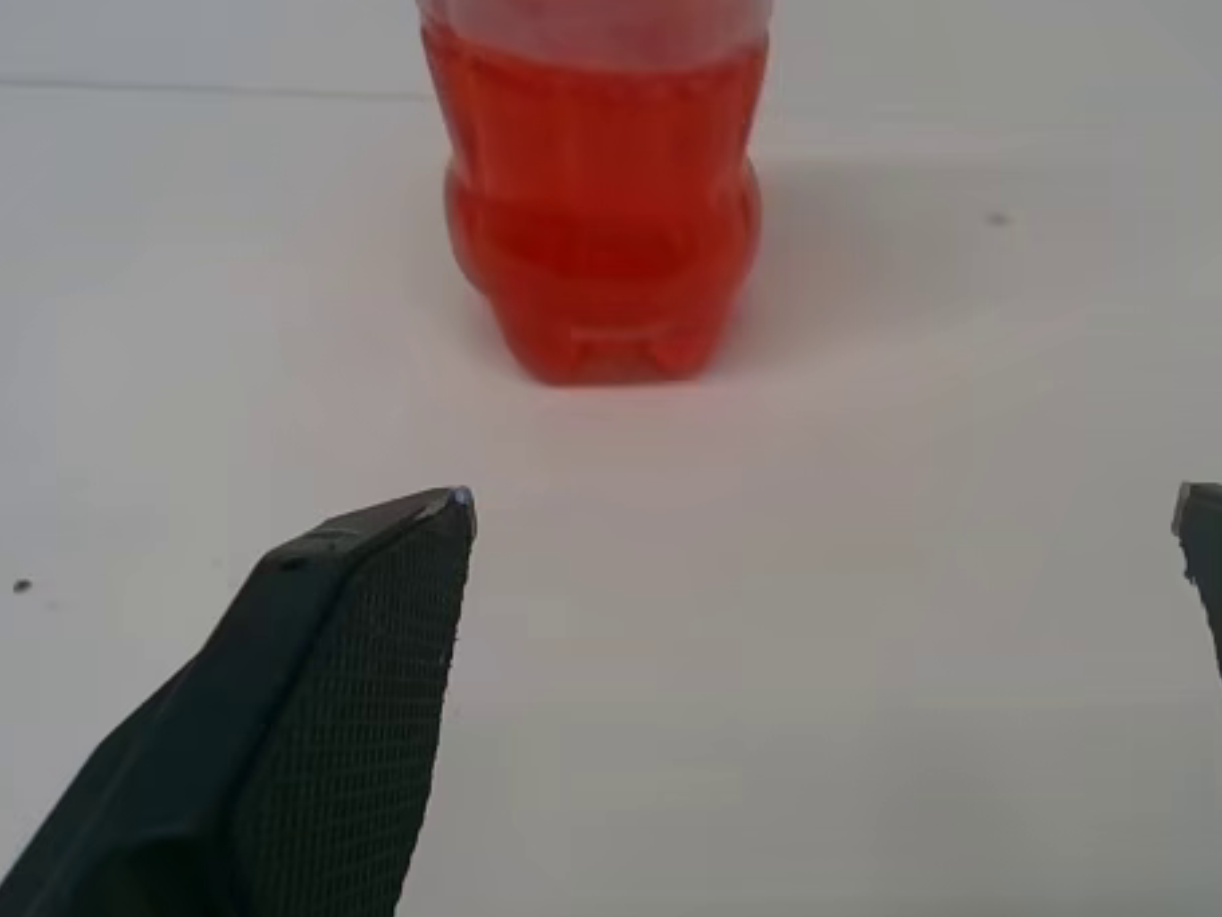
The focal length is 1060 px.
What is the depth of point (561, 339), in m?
0.204
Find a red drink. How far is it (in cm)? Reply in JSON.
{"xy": [596, 68], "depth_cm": 16.7}
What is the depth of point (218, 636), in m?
0.070
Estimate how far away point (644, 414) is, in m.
0.209
